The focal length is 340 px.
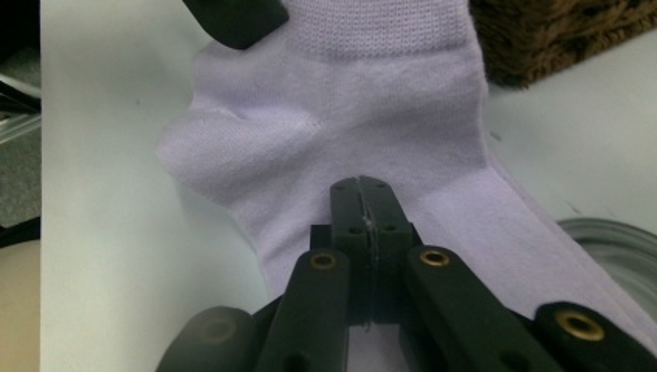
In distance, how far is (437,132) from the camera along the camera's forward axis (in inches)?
3.38

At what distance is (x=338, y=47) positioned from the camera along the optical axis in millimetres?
76

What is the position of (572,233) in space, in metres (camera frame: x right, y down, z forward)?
(0.075, 0.015, 0.103)

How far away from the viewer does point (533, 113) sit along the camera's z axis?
4.95 inches

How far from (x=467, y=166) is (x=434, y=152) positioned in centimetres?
1.1

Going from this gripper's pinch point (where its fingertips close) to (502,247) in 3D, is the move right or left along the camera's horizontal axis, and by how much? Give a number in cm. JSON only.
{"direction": "right", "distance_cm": 3.5}

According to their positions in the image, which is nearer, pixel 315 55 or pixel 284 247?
pixel 315 55

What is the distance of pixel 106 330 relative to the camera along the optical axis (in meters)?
0.110

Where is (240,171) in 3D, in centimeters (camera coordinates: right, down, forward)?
(-2.3, -0.4, 8.9)

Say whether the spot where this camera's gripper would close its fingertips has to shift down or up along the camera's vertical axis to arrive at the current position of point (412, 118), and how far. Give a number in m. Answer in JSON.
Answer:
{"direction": "up", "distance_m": 0.023}

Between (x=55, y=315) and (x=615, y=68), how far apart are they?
22.5cm

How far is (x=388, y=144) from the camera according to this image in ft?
0.292

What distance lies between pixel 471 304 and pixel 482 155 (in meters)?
0.050

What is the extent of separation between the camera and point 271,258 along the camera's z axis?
99 millimetres

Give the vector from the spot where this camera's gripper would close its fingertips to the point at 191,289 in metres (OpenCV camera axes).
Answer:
(-0.055, 0.028, 0.001)

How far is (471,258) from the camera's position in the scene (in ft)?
0.280

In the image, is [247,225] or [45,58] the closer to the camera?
[247,225]

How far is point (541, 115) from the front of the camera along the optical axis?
125 millimetres

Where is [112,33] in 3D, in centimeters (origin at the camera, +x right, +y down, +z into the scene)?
(-11.9, -8.4, 18.5)

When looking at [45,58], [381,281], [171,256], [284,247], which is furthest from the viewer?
[45,58]

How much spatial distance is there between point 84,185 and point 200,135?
0.087m

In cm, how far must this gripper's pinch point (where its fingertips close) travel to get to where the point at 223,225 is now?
4.8

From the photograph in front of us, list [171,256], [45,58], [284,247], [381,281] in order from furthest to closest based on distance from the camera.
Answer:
[45,58], [171,256], [284,247], [381,281]

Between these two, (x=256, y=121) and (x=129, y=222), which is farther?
(x=129, y=222)

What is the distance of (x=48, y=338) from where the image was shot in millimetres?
112

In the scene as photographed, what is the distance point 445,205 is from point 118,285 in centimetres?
11.3
